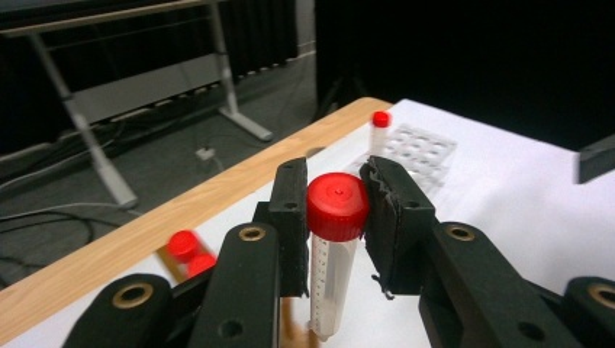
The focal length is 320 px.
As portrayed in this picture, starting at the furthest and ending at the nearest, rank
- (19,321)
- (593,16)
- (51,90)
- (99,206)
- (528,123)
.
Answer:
(51,90)
(99,206)
(528,123)
(593,16)
(19,321)

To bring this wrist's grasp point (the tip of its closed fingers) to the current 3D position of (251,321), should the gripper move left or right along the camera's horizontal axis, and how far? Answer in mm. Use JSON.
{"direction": "left", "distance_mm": 18}

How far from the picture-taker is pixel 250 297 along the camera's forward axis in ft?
0.175

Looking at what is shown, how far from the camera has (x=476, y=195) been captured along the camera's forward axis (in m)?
0.426

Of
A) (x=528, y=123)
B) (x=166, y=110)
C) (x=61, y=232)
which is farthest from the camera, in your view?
(x=166, y=110)

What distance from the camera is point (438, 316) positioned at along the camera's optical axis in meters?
0.070

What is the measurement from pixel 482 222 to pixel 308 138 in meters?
0.323

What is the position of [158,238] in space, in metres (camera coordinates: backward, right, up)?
(-0.411, -0.195, -0.084)

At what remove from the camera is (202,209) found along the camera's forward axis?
452mm

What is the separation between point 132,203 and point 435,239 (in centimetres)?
149.6

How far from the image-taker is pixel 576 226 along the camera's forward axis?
0.375 m

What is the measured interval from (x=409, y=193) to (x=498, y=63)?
3.641ft

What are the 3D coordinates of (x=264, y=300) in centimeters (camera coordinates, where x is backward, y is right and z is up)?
(-5.3, -0.7, -2.1)

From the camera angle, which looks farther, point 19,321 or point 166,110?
point 166,110

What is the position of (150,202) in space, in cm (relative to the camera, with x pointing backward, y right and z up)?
(-136.4, -68.5, -12.0)

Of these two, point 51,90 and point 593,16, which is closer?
point 593,16

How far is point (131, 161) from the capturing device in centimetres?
161.9

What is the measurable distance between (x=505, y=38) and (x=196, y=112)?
5.605ft

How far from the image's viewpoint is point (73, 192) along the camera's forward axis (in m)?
1.435

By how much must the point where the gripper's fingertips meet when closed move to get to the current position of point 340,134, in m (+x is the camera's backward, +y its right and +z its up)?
(-0.487, 0.052, 0.084)

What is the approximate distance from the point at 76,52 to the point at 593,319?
6.642 feet

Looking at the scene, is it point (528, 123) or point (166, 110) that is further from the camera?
point (166, 110)

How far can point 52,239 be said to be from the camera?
4.003 ft

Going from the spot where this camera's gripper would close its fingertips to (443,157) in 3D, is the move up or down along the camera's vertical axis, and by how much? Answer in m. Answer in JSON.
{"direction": "up", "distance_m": 0.028}

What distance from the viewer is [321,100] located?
165.4 centimetres

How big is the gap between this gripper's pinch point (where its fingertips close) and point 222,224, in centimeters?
31.6

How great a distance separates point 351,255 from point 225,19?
2.349m
